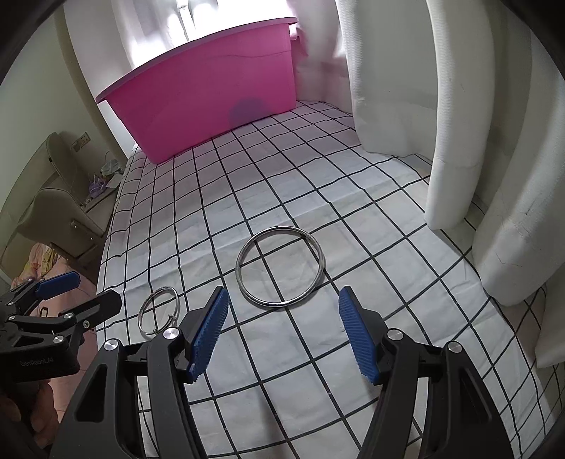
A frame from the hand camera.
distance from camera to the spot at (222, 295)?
107 mm
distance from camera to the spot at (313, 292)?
159 mm
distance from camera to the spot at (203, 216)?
228 mm
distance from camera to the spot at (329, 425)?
100 mm
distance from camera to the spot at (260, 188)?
236 mm
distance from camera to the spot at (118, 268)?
209 mm
